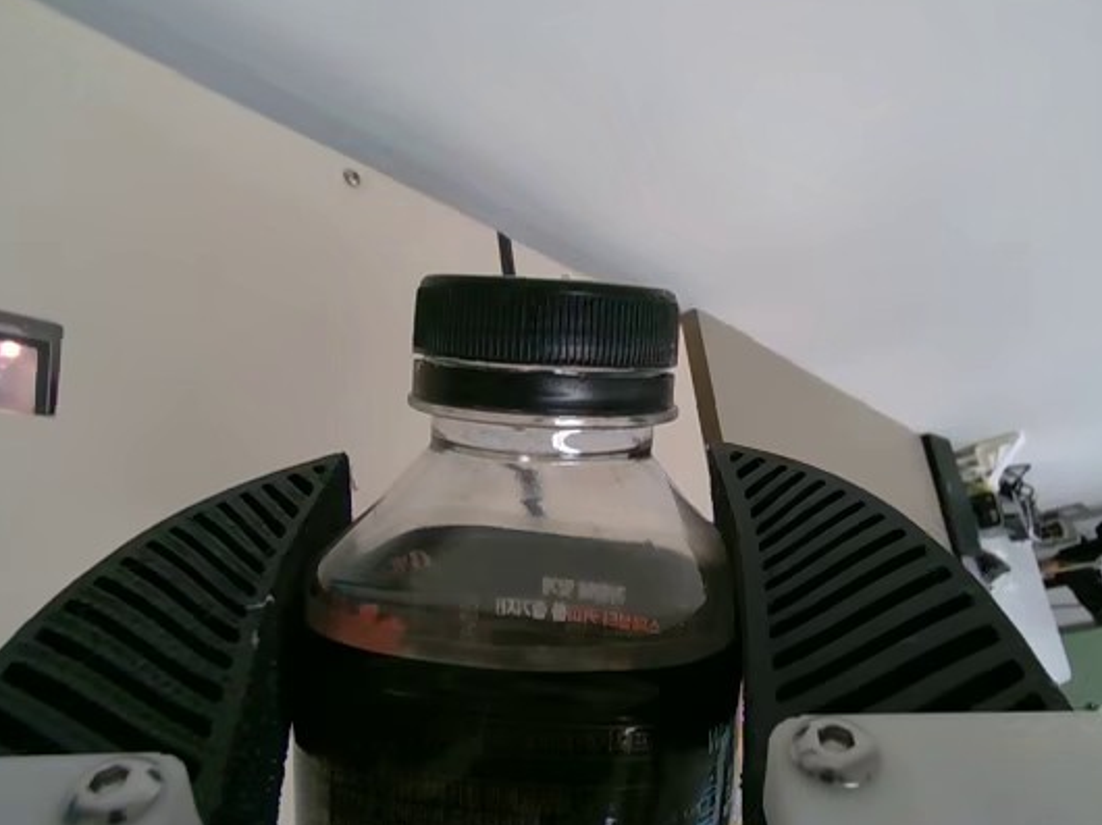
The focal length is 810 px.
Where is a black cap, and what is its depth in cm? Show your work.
Position in the image: (497, 323)
Opposite edges: (541, 414), (549, 282)
Size in pixels = sqrt((549 - 541)^2 + (414 - 282)^2) = 132 px
True size: about 1.6 cm
Distance from the camera = focal length * true size / size in pixels = 810 * 1.6 / 132 = 9.8 cm
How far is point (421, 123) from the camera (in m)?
0.586
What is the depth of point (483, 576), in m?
0.092
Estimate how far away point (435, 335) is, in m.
0.105
